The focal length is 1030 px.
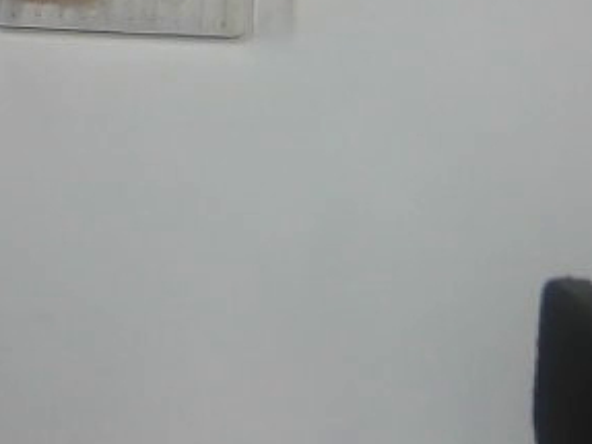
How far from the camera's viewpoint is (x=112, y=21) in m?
0.458

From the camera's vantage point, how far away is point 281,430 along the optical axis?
0.369m

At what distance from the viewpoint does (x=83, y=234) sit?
1.334ft

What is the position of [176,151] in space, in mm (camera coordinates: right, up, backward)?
(-50, 29, -432)

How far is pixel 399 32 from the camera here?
477mm

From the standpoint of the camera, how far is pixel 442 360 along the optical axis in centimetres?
38.9

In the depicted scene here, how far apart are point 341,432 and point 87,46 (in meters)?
0.208

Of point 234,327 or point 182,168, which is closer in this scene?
point 234,327

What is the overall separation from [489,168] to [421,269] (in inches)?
2.34

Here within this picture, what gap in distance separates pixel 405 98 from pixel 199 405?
0.167 m

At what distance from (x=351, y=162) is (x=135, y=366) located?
0.413ft

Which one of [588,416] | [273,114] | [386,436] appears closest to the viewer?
[588,416]

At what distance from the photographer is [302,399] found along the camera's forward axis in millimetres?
376

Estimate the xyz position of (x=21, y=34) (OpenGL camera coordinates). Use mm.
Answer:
(-126, 86, -463)

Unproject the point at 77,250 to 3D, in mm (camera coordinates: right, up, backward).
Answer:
(-85, -11, -402)

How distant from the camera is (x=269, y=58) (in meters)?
0.464

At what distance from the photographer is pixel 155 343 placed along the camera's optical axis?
1.258 feet

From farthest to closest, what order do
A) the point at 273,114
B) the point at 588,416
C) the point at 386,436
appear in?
the point at 273,114
the point at 386,436
the point at 588,416

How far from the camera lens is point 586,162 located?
1.456 feet

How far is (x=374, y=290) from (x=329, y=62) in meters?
0.116

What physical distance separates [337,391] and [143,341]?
0.072 meters

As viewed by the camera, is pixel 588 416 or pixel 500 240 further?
pixel 500 240
